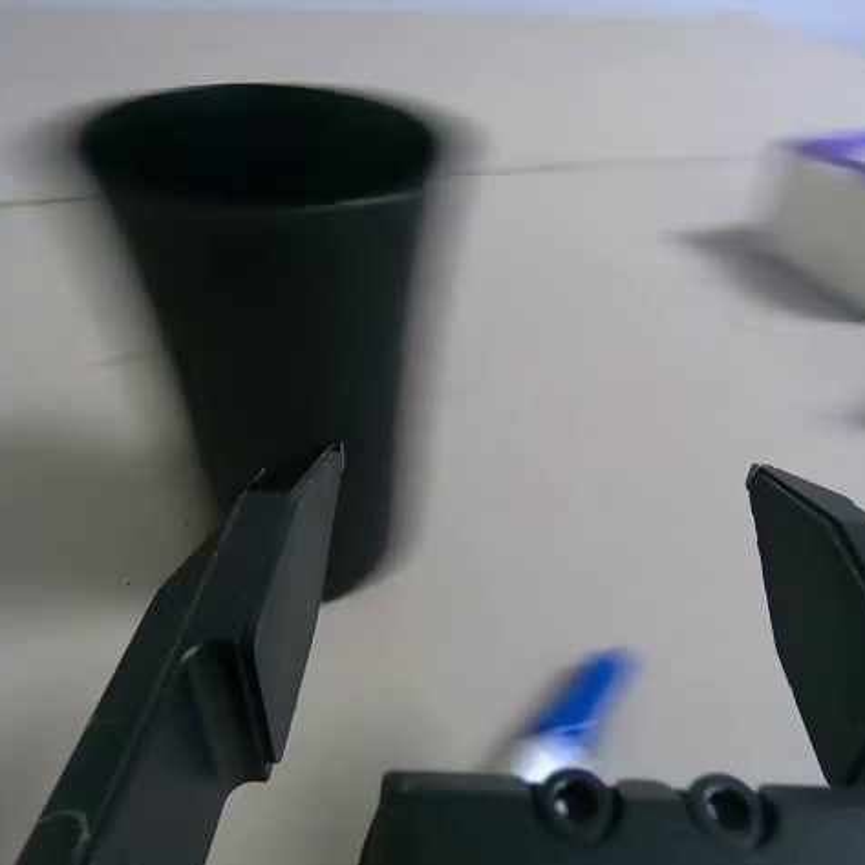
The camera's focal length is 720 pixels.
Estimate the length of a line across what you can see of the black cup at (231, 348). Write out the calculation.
Physical size ~ 10.5 cm
Edges: (213, 493), (266, 85)
Apparent size = sqrt((266 - 213)**2 + (493 - 85)**2) = 411 px
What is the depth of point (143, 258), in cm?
14.3
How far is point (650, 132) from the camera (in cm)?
56.6
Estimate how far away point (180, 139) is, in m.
0.171
